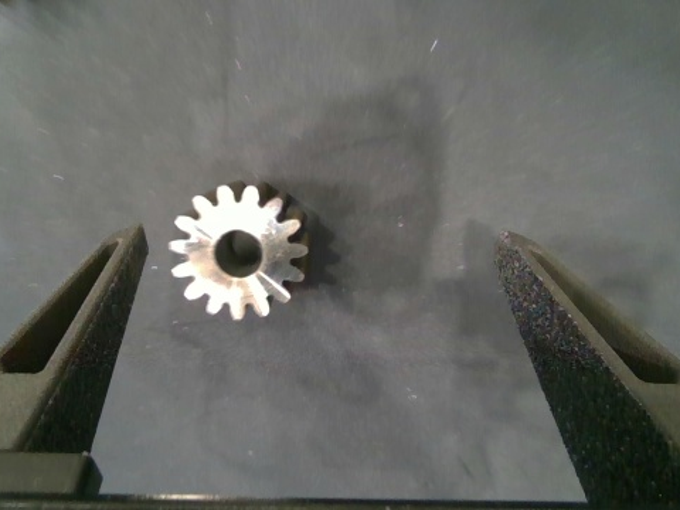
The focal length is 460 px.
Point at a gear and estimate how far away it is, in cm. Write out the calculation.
Location: (240, 252)
Edge pixels: (231, 189), (245, 306)
Apparent span = √((245 − 231)² + (306 − 189)²) = 118 px
Actual span ≈ 3.6 cm
Distance from the camera = focal length × actual span ÷ apparent span = 460 × 3.6 ÷ 118 = 14.0 cm
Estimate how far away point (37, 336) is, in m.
0.09
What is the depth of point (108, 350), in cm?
9.8
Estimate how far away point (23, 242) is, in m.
0.17
